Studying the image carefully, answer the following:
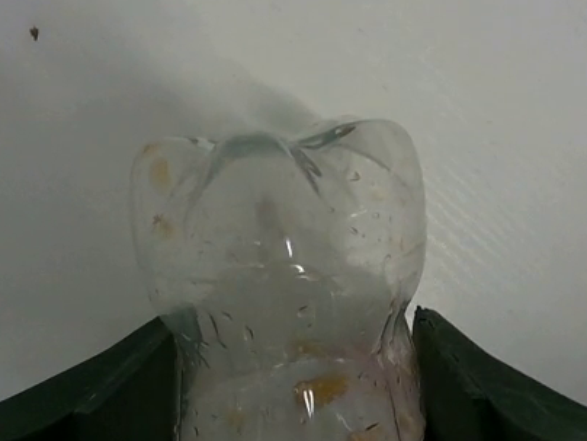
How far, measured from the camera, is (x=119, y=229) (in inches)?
5.94

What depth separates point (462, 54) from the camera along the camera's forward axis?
0.164 meters

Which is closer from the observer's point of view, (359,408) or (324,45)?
(359,408)

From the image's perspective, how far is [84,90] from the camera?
149mm

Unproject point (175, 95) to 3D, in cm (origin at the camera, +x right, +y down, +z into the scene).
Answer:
(-3.1, -3.3, 15.3)

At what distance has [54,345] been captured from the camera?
0.149 meters

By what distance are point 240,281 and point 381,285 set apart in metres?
0.030

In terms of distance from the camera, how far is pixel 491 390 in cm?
8.6

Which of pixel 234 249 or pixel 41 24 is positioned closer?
pixel 234 249

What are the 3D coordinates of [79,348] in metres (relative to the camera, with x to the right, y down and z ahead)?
(-0.056, 0.033, 0.149)

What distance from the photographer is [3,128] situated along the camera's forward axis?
0.480 feet

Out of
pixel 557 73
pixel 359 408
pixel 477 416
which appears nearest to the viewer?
pixel 477 416

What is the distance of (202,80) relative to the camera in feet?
0.506

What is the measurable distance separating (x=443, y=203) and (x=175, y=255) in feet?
0.266

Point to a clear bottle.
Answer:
[289, 265]

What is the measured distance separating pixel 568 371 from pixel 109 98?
0.515 feet

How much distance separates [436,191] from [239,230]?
0.230ft

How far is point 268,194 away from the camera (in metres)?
0.119
